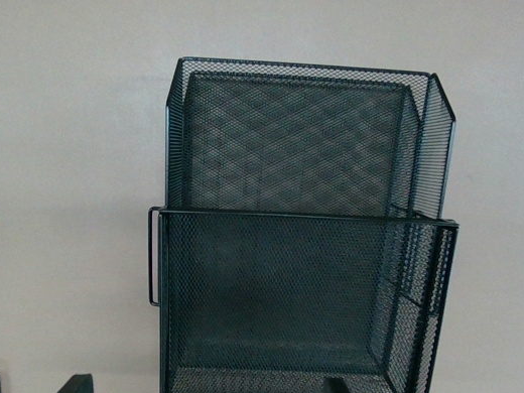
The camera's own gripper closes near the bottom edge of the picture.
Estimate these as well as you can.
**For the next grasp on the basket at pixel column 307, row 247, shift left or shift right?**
right

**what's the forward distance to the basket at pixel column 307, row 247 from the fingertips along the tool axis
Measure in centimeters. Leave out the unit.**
31.1

